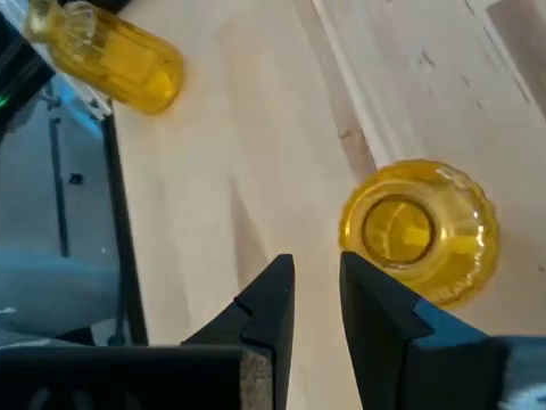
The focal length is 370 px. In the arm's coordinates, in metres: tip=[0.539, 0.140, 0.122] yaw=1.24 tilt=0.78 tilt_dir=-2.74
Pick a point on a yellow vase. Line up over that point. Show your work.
Yellow vase: pixel (108, 52)
Going straight down, the gripper lands at: (418, 273)
Offset right in the image ~ -0.197 m
Offset up in the image ~ 0.164 m
Image right, in the arm's axes = (cos(yaw), sin(yaw)) = (cos(1.24), sin(1.24)) = (0.325, 0.946)
Image up, in the arm's axes = (-sin(yaw), cos(yaw)) = (-0.946, 0.325)
Move = offset right * image right + offset up * image up = -0.197 * (0.325, 0.946) + 0.164 * (-0.946, 0.325) = (-0.219, -0.133) m
Target = tip + move = (0.539, 0.140) + (-0.219, -0.133) = (0.320, 0.007) m
Length of the move = sqrt((-0.219)**2 + (-0.133)**2) = 0.256 m
Lined up before the move (within 0.02 m)? 0.256 >= 0.02, so no
